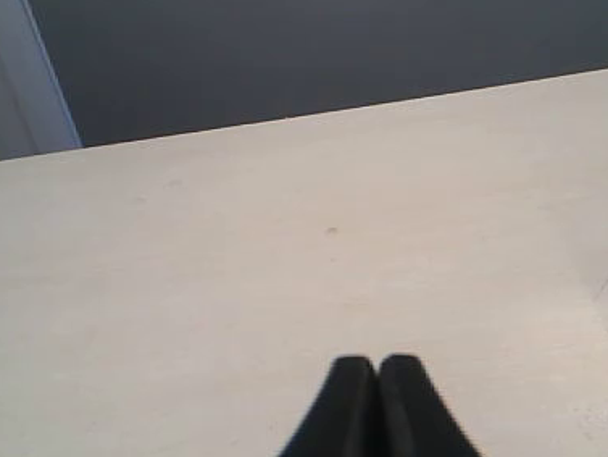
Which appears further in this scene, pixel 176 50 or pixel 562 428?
pixel 176 50

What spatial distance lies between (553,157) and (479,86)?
1.094ft

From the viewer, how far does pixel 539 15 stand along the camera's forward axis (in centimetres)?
83.8

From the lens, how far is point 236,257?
20.82 inches

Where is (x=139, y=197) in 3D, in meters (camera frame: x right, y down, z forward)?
(-0.127, -0.024, 0.631)

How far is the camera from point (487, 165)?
57.8 cm

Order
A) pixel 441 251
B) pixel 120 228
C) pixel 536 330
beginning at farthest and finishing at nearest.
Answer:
pixel 120 228
pixel 441 251
pixel 536 330

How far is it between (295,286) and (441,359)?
4.53 inches

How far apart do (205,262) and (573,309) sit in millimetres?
237

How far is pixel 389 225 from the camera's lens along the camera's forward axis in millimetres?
528

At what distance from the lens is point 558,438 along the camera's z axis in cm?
34.8

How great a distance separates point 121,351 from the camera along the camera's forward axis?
0.46 metres

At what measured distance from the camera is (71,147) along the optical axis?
0.95 m

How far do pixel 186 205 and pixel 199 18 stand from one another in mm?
327

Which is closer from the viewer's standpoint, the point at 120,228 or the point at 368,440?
the point at 368,440

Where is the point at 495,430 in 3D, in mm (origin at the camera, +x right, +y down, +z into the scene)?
(87, 91, 358)

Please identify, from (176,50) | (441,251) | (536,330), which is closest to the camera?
(536,330)

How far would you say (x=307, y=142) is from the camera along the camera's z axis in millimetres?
671

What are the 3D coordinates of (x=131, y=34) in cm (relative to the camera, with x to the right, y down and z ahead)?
(-18.5, -20.9, 87.2)

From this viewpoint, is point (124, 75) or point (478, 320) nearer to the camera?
point (478, 320)

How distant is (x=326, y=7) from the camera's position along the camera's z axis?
0.84 metres

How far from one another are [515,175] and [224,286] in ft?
0.72

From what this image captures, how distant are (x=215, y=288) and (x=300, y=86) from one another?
1.458ft
